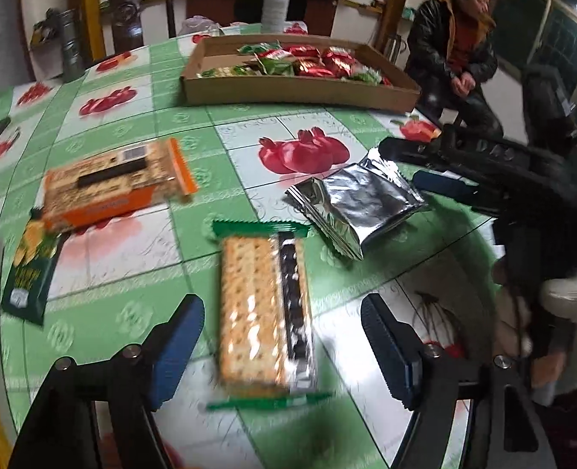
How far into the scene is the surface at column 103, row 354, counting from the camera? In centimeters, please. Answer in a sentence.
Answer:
Looking through the camera, the surface at column 103, row 354 is about 11 centimeters away.
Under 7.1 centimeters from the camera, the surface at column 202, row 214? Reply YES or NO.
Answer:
NO
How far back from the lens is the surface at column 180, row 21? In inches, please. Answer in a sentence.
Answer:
The estimated depth of the surface at column 180, row 21 from the camera is 41 inches.
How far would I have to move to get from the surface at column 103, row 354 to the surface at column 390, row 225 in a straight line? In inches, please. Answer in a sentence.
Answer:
The surface at column 103, row 354 and the surface at column 390, row 225 are 8 inches apart.
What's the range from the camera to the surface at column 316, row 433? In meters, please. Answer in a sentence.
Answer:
The range from the camera to the surface at column 316, row 433 is 0.11 meters.
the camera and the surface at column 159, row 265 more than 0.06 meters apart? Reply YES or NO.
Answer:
YES
